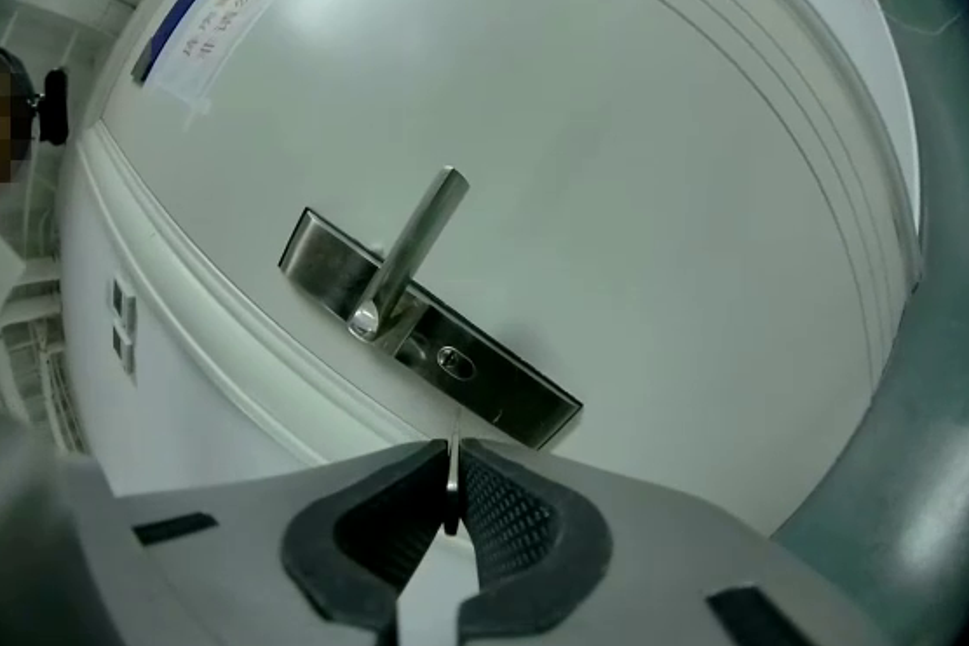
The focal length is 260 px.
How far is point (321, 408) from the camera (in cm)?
25.9
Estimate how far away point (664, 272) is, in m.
0.208
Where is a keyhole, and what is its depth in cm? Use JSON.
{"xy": [455, 364], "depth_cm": 23.5}
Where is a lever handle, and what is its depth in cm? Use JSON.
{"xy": [419, 255], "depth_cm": 16.9}
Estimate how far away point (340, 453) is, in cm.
25.9
